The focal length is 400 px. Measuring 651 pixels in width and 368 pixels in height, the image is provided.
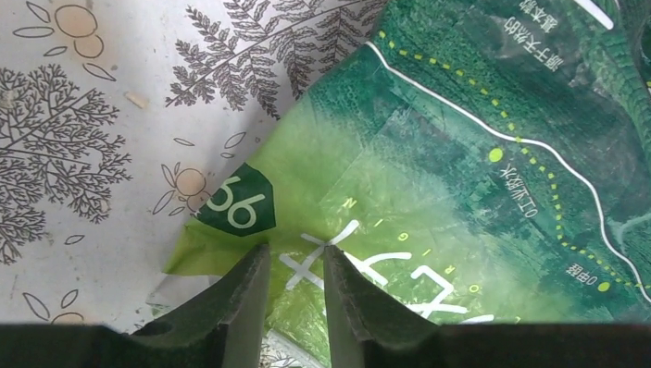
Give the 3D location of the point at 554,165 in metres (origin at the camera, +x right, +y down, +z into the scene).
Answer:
(0.078, -0.006, 0.140)

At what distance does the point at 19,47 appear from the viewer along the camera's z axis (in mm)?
112

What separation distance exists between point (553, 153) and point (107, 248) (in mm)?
152

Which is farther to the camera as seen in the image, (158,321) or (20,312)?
(20,312)

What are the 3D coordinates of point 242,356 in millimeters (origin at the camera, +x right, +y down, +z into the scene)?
(-17, 36, 80)

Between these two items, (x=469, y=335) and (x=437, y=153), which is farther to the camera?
(x=437, y=153)

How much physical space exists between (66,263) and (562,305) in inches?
7.16

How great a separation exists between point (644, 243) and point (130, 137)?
19.2 cm

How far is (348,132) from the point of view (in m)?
0.126

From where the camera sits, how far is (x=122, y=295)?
0.129 metres

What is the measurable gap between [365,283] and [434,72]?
0.068 metres

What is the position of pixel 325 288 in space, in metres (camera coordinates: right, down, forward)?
(0.000, 0.036, 0.135)

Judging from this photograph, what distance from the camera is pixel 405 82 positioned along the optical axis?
0.409 ft

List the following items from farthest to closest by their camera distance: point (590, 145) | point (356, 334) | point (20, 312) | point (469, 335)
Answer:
point (590, 145), point (20, 312), point (356, 334), point (469, 335)

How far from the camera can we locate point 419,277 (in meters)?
0.149

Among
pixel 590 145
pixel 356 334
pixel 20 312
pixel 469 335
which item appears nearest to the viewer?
pixel 469 335

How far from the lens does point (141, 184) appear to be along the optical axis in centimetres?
12.9

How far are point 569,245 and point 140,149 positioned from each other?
0.158 m

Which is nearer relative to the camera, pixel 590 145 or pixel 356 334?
pixel 356 334

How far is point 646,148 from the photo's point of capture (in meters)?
0.148

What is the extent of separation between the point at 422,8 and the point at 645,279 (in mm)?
138

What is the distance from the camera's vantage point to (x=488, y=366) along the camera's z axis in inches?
1.24

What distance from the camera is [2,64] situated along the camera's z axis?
110 mm
